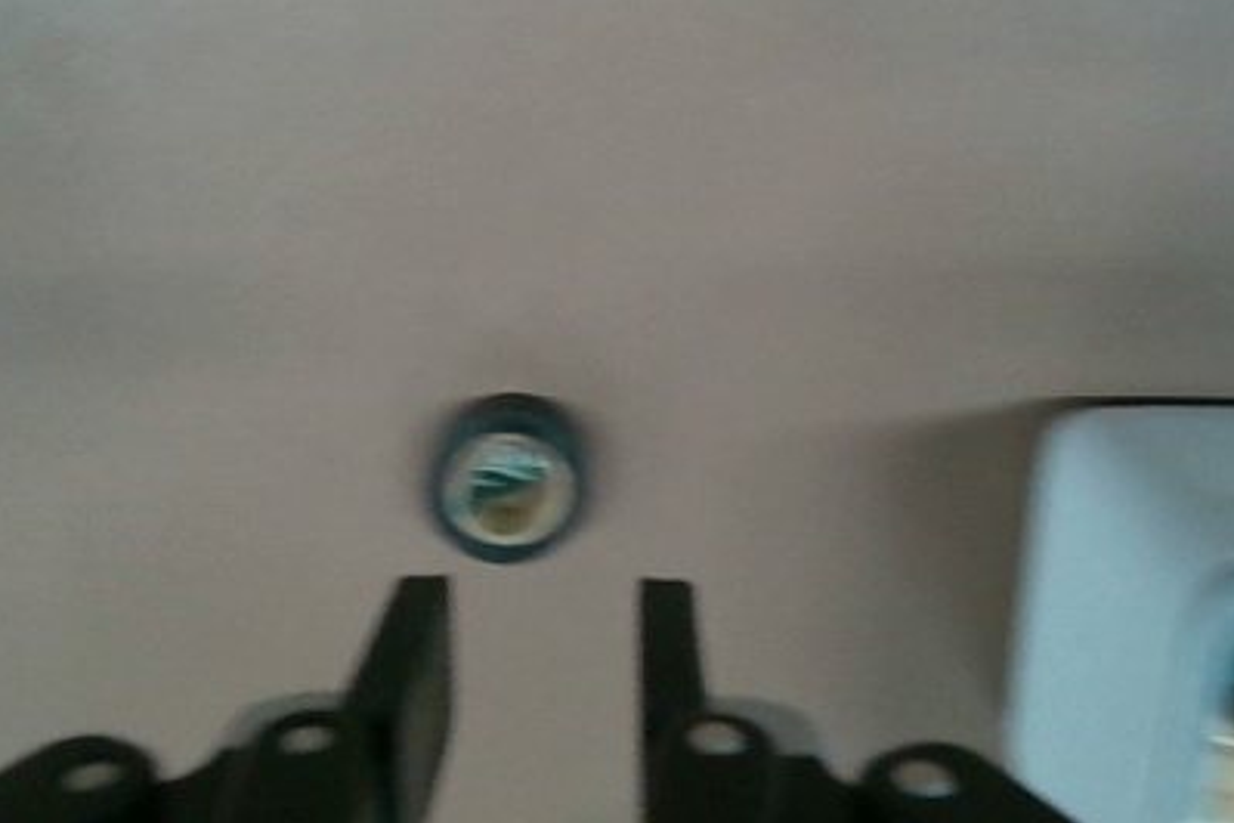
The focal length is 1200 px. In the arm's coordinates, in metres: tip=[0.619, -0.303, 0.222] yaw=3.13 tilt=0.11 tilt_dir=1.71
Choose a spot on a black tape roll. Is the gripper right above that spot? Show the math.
Black tape roll: pixel (511, 478)
Where the gripper would land: (571, 305)
Gap right in the image: about -0.019 m
Gap up in the image: about -0.053 m
Image right, in the arm's axes = (cos(yaw), sin(yaw)) = (cos(3.13), sin(3.13)) = (-1.000, 0.012)
Image up, in the arm's axes = (-sin(yaw), cos(yaw)) = (-0.012, -1.000)
Move = gap right * image right + gap up * image up = -0.019 * (-1.000, 0.012) + (-0.053) * (-0.012, -1.000) = (0.020, 0.053) m
Goal = tip + move = (0.619, -0.303) + (0.020, 0.053) = (0.639, -0.250) m
Length of the move = sqrt(0.020^2 + 0.053^2) = 0.057 m
Lined up (within 0.02 m)? 0.057 >= 0.02, so no
